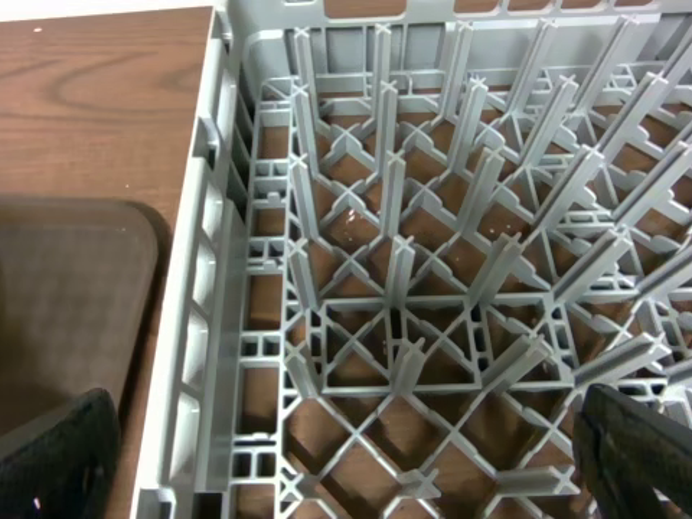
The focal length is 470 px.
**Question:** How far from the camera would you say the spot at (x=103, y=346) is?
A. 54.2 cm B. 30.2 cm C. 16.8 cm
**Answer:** B

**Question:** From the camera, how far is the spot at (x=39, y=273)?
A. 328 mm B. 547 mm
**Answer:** A

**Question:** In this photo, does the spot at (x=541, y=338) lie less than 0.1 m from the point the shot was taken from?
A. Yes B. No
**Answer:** B

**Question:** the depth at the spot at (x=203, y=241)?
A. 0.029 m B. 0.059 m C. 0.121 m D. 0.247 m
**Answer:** D

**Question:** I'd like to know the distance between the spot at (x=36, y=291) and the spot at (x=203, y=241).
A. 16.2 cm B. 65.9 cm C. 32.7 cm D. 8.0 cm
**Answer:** A

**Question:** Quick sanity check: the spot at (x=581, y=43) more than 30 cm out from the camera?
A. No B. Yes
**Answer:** B

